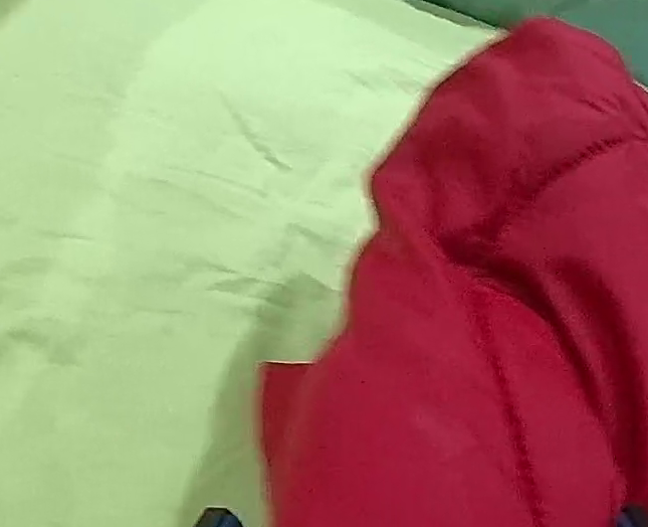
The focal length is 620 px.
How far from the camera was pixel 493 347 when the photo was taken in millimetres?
129

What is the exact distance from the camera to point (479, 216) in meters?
0.156

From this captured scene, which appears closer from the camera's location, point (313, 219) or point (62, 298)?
point (62, 298)

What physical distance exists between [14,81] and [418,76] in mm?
232

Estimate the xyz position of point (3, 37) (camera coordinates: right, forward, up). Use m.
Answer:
(-0.191, 0.315, 0.137)

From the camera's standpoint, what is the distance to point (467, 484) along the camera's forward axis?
0.347 ft

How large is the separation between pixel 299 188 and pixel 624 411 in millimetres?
197

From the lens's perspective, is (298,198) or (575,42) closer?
(575,42)

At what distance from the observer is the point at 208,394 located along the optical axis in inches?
8.14

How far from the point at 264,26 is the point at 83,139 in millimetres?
144

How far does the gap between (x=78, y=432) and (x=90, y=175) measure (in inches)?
4.85

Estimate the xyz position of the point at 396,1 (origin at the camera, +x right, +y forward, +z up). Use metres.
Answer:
(0.046, 0.426, 0.193)

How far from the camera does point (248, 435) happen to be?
0.200 metres

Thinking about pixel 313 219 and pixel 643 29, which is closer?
pixel 313 219

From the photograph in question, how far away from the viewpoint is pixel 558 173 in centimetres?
15.1

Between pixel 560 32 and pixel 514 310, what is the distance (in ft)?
0.327

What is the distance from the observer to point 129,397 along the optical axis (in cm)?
19.8

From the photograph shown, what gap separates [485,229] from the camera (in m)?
0.154

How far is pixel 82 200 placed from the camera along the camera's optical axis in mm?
252

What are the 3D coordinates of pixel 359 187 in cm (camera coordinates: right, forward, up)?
(1.6, 29.9, 3.7)

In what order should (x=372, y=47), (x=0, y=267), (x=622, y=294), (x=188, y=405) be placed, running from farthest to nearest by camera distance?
(x=372, y=47) → (x=0, y=267) → (x=188, y=405) → (x=622, y=294)

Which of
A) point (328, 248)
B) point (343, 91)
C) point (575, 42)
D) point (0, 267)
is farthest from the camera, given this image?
point (343, 91)

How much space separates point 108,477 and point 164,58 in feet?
0.765
